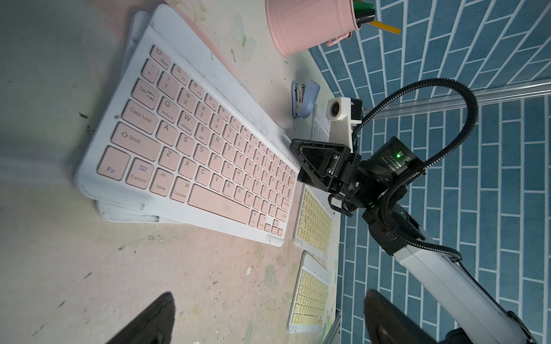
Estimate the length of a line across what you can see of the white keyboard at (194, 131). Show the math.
Actual span ~ 25.8 cm
Edge pixels: (113, 94), (295, 179)
Span in pixels = sqrt((295 - 113)**2 + (179 - 94)**2) = 201 px
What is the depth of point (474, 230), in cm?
57.5
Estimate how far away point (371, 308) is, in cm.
8.7
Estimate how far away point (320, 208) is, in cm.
49.5
